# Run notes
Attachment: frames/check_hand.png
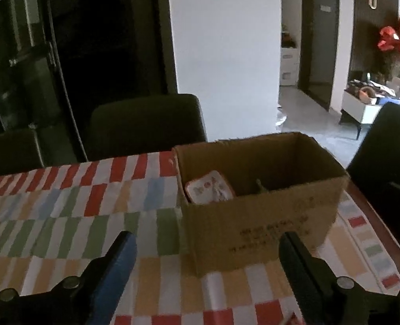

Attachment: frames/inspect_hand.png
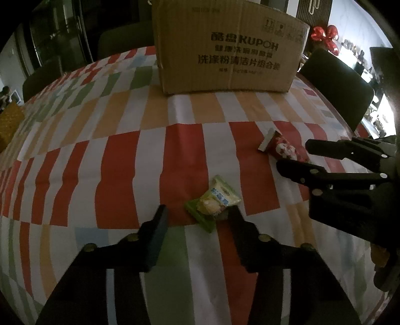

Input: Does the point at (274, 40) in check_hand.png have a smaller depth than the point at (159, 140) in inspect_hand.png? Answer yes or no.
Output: no
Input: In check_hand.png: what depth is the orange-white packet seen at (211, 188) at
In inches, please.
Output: about 16.4 in
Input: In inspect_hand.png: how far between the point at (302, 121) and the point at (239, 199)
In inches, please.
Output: about 7.1 in
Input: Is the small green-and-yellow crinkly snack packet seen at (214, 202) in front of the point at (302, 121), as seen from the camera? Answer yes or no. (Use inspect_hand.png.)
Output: yes
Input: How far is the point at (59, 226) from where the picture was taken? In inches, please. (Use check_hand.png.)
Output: about 17.9 in
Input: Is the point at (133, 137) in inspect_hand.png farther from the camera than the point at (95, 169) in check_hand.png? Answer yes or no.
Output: no
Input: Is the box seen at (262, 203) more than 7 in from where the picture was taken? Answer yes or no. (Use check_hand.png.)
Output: yes
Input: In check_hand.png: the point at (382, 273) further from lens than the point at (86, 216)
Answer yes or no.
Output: no
